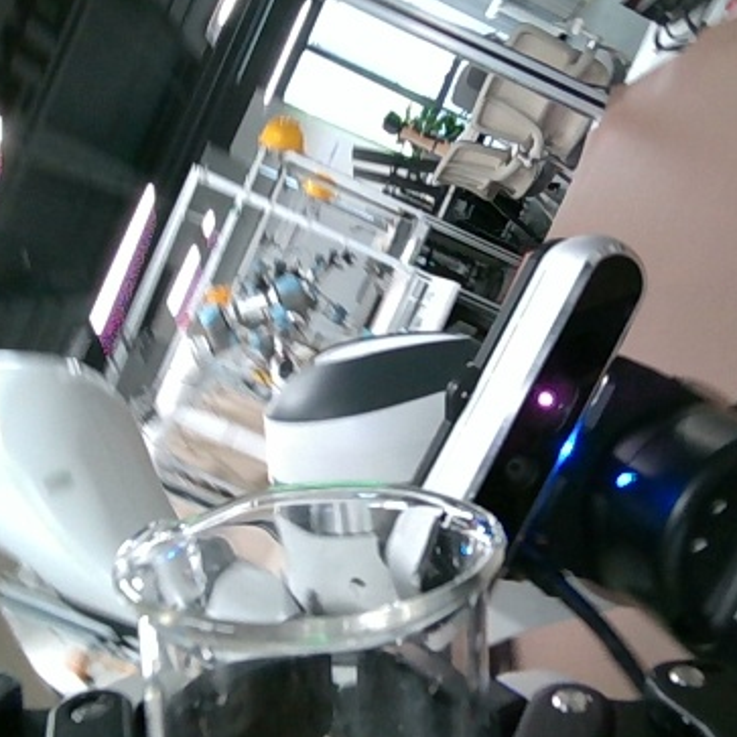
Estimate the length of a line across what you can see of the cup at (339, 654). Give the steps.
Physical size ~ 4.6 cm
Opposite edges: (141, 654), (486, 654)
Apparent size = 486 - 141 = 345 px
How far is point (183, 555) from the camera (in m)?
0.125
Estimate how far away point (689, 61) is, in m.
0.962
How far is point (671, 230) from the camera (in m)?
0.796
